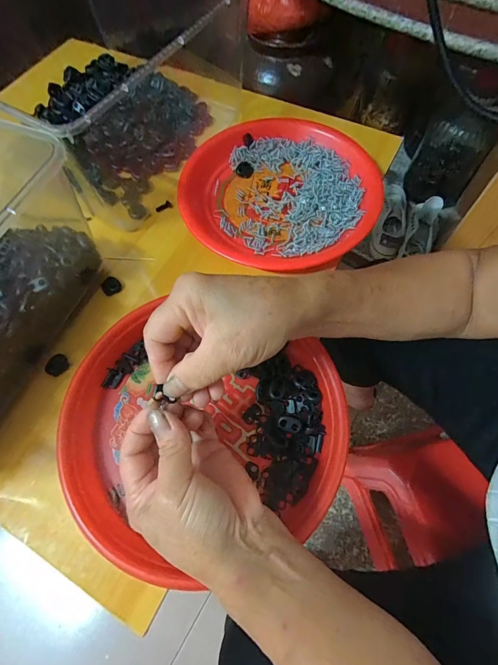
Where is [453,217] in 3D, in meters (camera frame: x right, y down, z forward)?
(0.591, -0.331, 0.965)

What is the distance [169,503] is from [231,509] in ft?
0.12

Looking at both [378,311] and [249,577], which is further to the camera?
[378,311]

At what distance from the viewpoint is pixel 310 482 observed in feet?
0.90

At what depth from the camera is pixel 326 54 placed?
884mm

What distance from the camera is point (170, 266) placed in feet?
1.18

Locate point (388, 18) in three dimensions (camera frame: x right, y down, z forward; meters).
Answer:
(0.211, -0.474, 0.505)

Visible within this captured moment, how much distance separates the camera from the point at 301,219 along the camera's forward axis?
386 mm

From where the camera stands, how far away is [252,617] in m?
0.19

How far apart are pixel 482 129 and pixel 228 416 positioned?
0.99 metres

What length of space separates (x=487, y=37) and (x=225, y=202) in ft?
1.51

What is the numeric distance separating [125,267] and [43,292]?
0.309 ft

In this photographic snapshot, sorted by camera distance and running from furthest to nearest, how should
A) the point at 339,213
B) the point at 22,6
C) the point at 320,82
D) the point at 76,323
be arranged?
the point at 320,82 → the point at 22,6 → the point at 339,213 → the point at 76,323

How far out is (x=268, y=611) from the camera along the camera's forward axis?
7.46 inches

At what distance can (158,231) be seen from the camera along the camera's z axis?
38.7 cm

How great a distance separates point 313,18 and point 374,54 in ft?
0.72

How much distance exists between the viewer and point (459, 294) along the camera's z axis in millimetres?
282

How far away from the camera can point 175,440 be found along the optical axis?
20.8 cm

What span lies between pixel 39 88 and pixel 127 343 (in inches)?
16.99

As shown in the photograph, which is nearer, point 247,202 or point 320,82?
point 247,202

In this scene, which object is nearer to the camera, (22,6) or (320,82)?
(22,6)

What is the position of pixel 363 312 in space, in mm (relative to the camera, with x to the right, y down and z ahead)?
(85, -15, 248)

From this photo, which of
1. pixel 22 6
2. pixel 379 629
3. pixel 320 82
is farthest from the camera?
pixel 320 82
